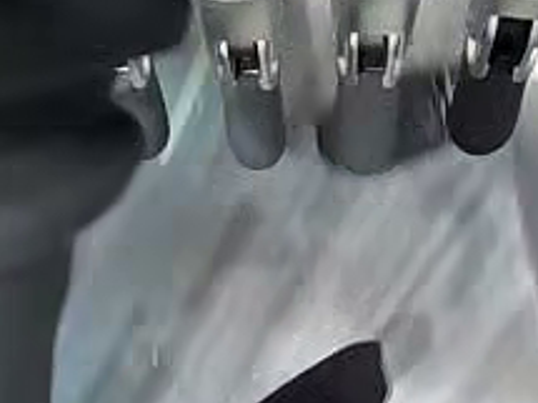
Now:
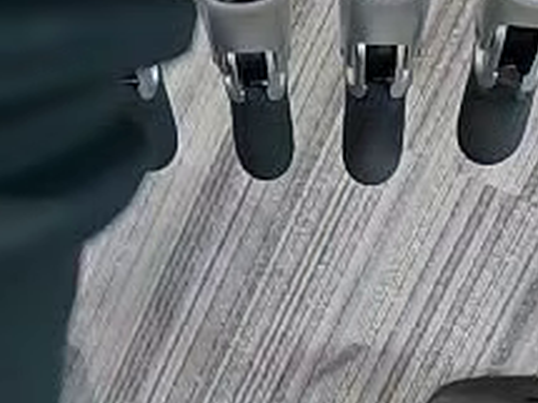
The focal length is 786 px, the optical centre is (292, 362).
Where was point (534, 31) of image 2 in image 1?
on the gripper
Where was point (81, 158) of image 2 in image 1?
on the gripper
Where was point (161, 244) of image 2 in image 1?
out of view
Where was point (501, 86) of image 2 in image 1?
on the gripper
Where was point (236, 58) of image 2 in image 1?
on the gripper
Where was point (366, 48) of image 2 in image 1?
on the gripper
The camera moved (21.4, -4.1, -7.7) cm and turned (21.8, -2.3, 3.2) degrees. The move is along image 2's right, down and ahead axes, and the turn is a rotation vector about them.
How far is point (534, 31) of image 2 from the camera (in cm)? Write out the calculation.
Same point in image 1: it moves with the camera, so can't triangulate
Depth ≈ 14.8 cm
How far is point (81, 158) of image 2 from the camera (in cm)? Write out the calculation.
Same point in image 1: it moves with the camera, so can't triangulate
Depth ≈ 6.2 cm
